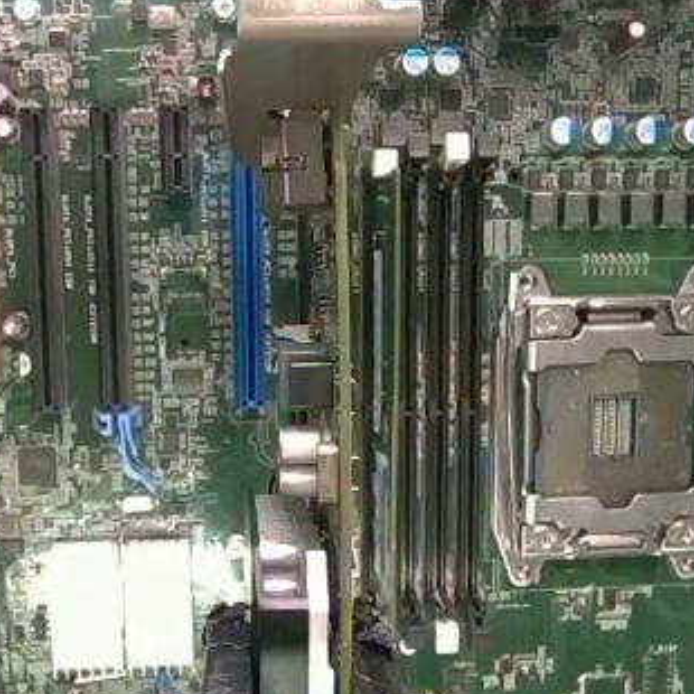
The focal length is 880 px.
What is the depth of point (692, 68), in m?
0.270
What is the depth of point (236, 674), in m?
0.134
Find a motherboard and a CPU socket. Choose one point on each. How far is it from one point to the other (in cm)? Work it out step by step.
Motherboard: pixel (592, 177), depth ≈ 27.1 cm
CPU socket: pixel (610, 469), depth ≈ 28.1 cm
Offset in the image plane ≈ 9.1 cm
Depth offset = 28.1 − 27.1 = 1.0 cm
Total distance = √(offset in the image plane² + depth offset²) = √(9.1² + 1.0²) = 9.2 cm
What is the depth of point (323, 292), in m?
0.268
